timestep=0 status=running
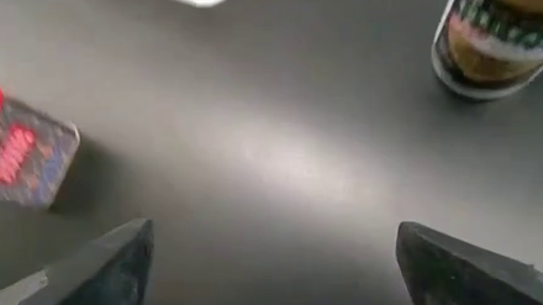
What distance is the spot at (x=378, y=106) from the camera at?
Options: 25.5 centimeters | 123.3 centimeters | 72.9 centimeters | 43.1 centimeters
25.5 centimeters
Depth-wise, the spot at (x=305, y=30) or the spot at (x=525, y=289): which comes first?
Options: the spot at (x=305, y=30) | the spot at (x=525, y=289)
the spot at (x=525, y=289)
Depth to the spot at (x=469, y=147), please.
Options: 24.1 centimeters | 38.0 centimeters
24.1 centimeters
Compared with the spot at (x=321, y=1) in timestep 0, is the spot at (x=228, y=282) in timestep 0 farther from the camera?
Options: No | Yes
No
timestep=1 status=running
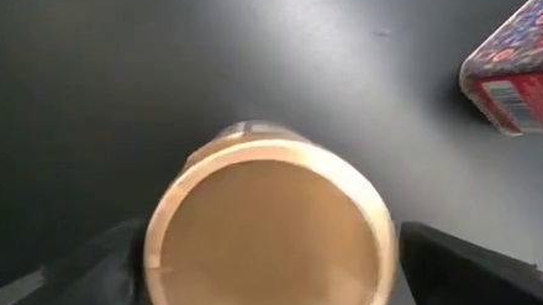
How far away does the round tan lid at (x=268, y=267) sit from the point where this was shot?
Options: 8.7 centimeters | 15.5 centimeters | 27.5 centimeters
8.7 centimeters
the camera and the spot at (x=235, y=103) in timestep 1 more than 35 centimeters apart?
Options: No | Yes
No
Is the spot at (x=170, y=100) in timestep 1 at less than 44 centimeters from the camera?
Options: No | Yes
Yes
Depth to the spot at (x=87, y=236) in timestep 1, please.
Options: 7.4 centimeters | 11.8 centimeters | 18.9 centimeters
18.9 centimeters
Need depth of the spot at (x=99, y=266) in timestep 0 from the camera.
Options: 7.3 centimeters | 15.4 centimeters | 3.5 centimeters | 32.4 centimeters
7.3 centimeters
